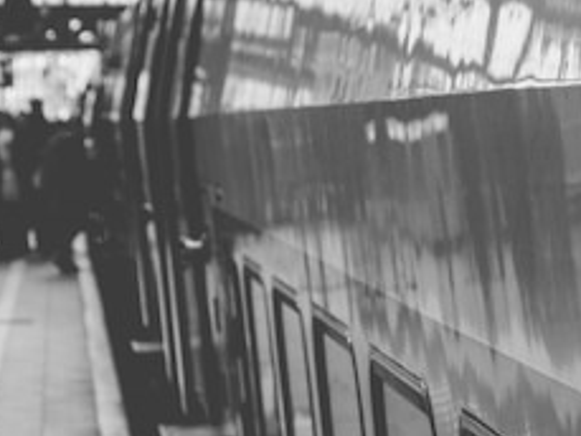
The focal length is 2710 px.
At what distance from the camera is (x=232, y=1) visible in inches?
373

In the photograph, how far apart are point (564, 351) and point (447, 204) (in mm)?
932

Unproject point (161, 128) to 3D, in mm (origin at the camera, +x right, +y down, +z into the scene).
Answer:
(-626, -436, 13197)

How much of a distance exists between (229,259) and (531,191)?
6.19 meters

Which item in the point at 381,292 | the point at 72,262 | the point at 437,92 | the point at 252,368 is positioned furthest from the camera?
the point at 72,262

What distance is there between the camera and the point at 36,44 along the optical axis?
63.1m

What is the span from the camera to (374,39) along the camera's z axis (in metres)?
5.26

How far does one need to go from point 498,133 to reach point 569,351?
0.54m

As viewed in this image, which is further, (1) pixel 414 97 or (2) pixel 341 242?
(2) pixel 341 242

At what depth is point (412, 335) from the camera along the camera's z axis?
15.5ft

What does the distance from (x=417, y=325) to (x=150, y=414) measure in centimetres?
1271

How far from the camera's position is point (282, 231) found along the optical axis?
7236mm

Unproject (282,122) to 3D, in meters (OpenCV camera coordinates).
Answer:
(-0.02, -0.24, 6.97)

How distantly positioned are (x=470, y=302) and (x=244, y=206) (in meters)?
4.32

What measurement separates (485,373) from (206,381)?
24.8 feet

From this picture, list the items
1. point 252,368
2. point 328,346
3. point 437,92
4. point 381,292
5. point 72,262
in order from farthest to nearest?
point 72,262, point 252,368, point 328,346, point 381,292, point 437,92

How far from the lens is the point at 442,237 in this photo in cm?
431

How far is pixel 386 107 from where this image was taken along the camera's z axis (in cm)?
496

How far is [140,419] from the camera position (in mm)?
17126

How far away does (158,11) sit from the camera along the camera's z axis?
50.4ft

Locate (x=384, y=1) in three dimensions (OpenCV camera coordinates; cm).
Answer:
(18, -41, 517)

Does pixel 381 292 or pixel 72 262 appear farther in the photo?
pixel 72 262

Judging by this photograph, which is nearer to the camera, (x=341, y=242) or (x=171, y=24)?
(x=341, y=242)
